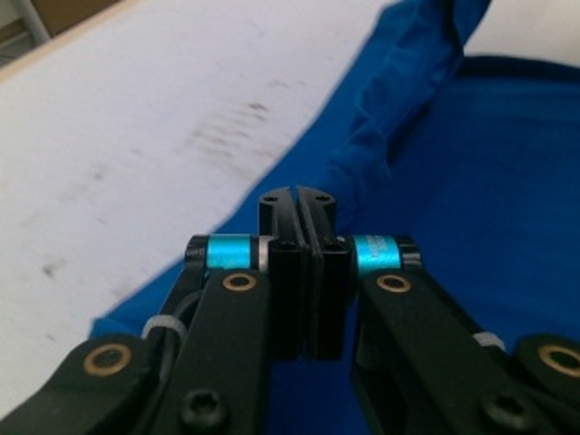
Quick one: point <560, 82> nearer the lens than point <198, 330>? Return a boolean.
Answer: False
Looking at this photo, what's the depth of point <267, 149>, in cm?
Answer: 26.8 centimetres
Need depth of point <327, 401> from the camera. Answer in cm.
Answer: 16.3 centimetres
How far into the scene is point <472, 245>, counting from the camera, in cm?
Answer: 20.4 centimetres
Compute the norm of the vector from point <472, 245> to point <267, 149>. Answer in cm.
Answer: 13.8 centimetres
How far is point <361, 388> from me, looking through this camera, in cm?
Answer: 8.0 centimetres
If I'm looking through this camera, how far away is point <60, 138>, in cm?
Answer: 29.6 centimetres
